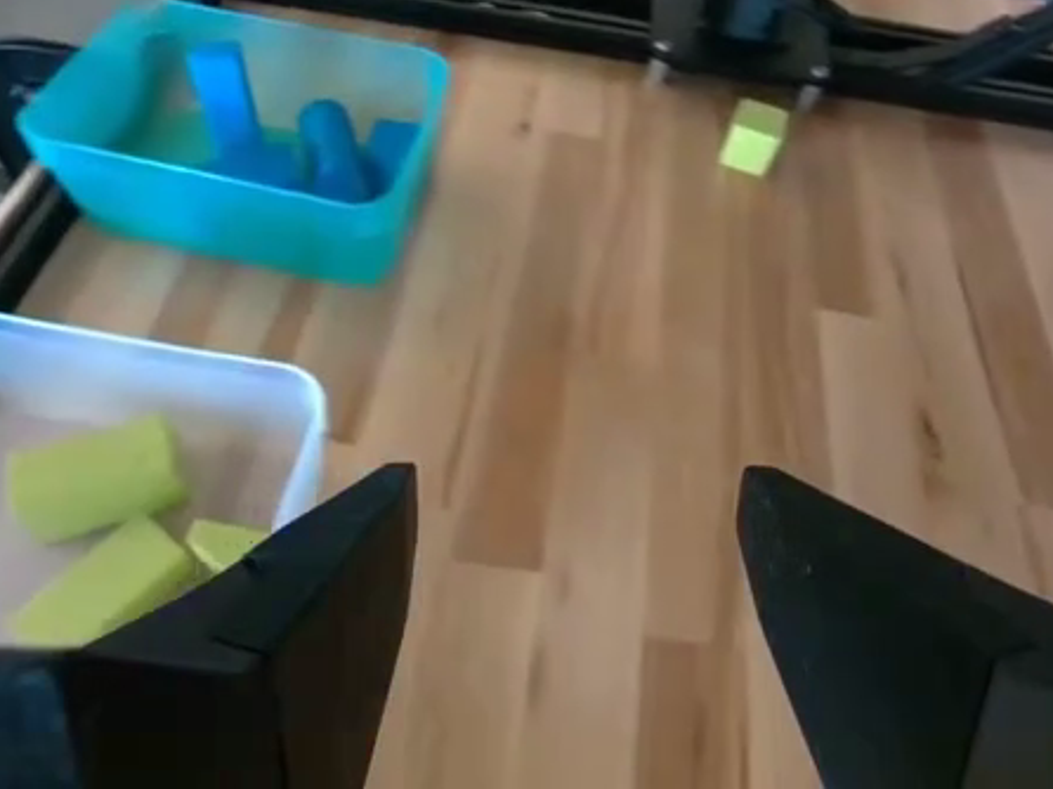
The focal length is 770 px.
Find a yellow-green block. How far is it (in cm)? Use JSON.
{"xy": [95, 480], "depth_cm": 29.9}
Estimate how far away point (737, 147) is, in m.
0.480
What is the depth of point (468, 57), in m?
0.533
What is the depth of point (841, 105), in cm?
53.8
